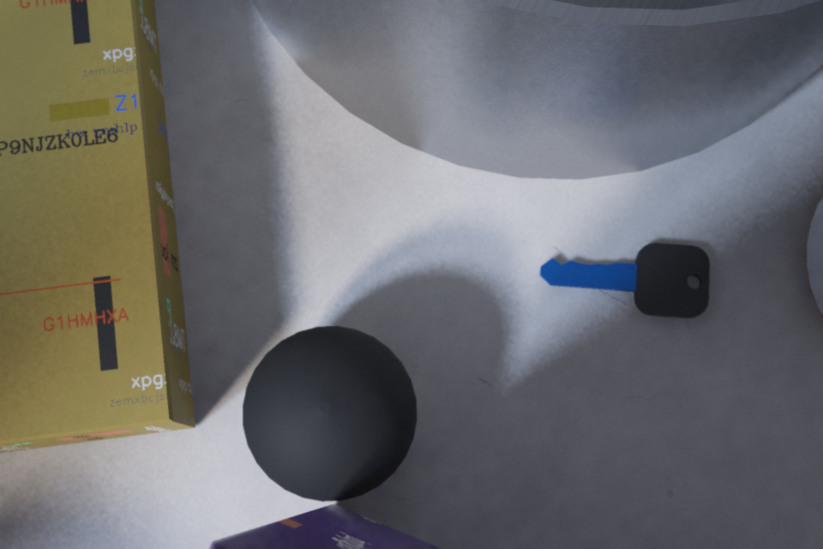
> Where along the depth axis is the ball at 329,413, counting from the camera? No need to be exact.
Approx. 261 millimetres.
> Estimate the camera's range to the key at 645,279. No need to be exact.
Approx. 308 millimetres.
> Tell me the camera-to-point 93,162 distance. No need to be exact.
Approx. 282 millimetres.
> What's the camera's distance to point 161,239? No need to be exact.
Approx. 287 millimetres.
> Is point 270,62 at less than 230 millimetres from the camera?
Nope.
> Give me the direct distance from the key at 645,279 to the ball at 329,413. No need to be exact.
Approx. 99 millimetres.
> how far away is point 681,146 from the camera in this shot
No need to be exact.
Approx. 299 millimetres.
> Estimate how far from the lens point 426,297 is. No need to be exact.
Approx. 309 millimetres.
